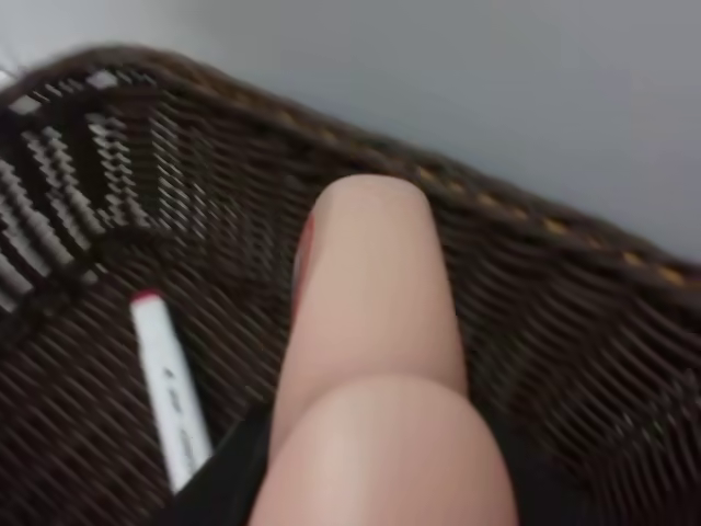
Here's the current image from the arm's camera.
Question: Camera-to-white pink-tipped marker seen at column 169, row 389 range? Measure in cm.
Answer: 24.8 cm

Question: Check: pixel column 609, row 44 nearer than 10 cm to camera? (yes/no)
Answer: No

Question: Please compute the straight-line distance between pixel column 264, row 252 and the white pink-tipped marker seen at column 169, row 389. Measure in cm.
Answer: 6.8 cm

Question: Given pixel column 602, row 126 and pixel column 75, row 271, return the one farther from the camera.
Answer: Pixel column 75, row 271

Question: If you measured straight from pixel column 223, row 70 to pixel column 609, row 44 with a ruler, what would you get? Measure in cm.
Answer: 16.2 cm

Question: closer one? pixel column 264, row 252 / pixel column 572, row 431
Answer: Pixel column 572, row 431

